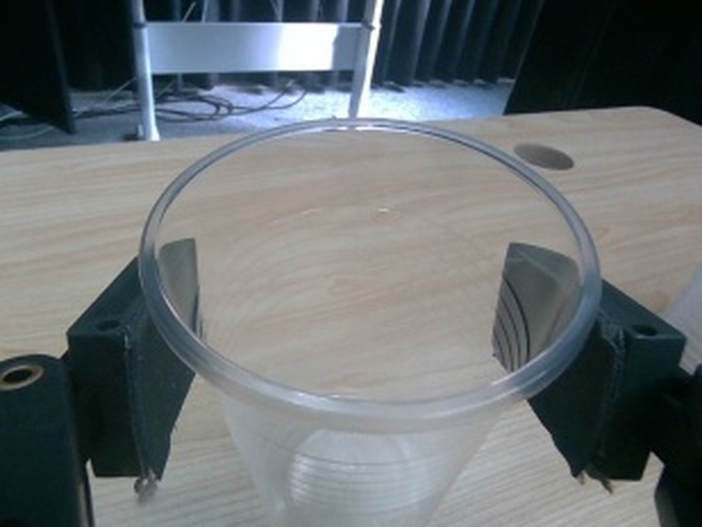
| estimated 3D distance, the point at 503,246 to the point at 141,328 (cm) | 6.6 |
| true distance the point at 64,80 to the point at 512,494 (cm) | 149.5 |
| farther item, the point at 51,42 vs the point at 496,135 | point at 51,42 |
